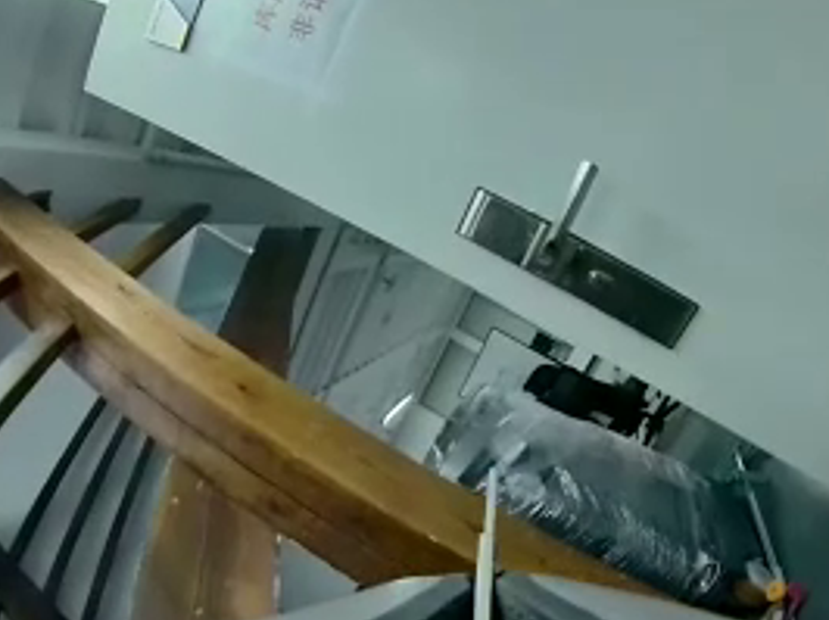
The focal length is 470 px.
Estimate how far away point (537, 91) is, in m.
0.571
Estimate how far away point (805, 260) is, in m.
0.551
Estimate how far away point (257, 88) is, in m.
0.655
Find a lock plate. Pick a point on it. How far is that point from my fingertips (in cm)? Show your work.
Where the fingertips would meet: at (452, 576), depth: about 10.7 cm
Lock plate: at (578, 269), depth: about 62.6 cm
Ahead = object depth - fingertip depth = 62.6 - 10.7 = 51.9 cm
Right of the fingertips: about 13.8 cm
Down from the fingertips: about -16.9 cm
Total distance = sqrt(ahead^2 + right^2 + down^2) = sqrt(51.9^2 + 13.8^2 + (-16.9)^2) = 56.3 cm
